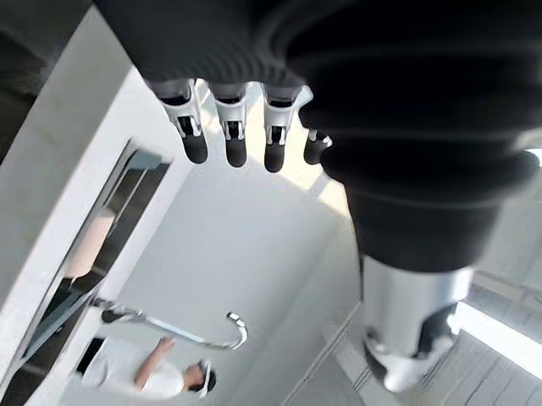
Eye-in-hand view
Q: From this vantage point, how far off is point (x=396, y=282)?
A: 7.5 cm
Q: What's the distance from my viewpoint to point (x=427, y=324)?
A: 8.2 cm
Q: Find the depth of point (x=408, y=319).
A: 8.2 cm
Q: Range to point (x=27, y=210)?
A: 26.1 cm
